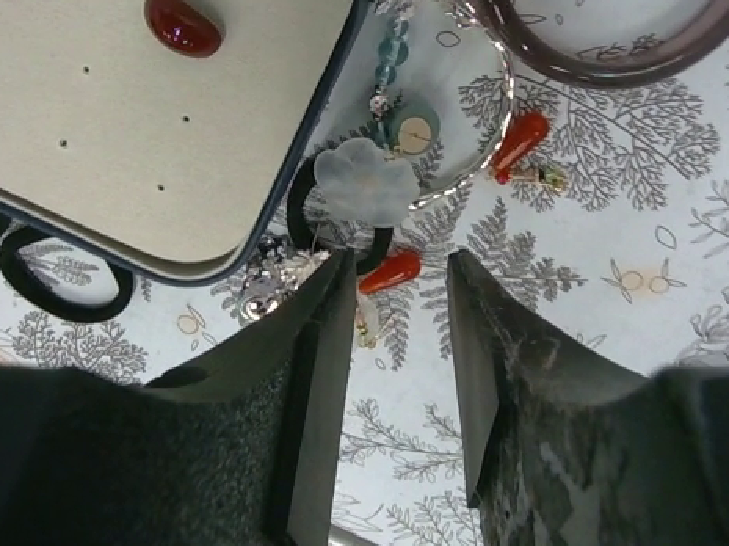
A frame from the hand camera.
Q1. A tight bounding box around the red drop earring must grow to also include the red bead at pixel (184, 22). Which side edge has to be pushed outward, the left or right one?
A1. Left.

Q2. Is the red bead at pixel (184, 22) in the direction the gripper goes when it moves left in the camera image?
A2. Yes.

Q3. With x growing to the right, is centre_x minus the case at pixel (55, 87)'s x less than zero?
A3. No.

